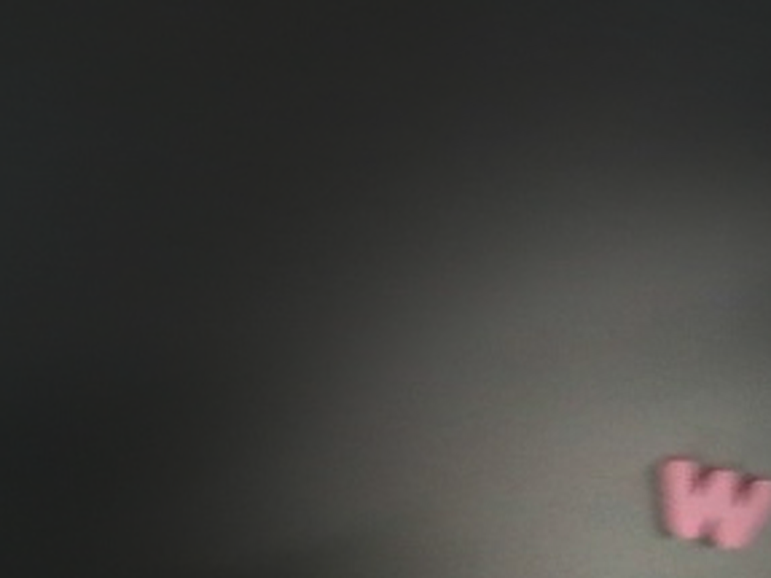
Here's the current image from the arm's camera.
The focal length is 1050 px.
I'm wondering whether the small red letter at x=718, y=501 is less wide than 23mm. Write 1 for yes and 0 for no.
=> 0
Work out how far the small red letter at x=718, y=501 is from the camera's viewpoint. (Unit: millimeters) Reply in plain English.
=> The camera sees the small red letter at x=718, y=501 at a depth of 321mm.
